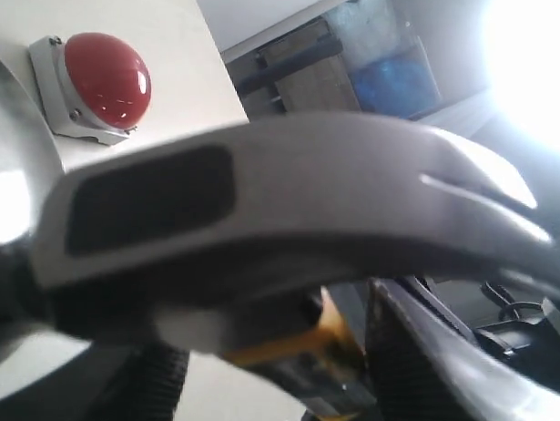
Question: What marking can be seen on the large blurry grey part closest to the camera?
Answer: It has a dark, rounded rectangular patch on its surface.

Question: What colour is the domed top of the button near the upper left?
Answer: The domed top is red.

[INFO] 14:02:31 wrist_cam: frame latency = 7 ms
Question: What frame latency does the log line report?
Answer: The log line reports a frame latency of 7 ms.

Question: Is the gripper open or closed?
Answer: Can't tell from this view

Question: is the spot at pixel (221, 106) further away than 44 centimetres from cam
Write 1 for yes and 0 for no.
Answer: 1

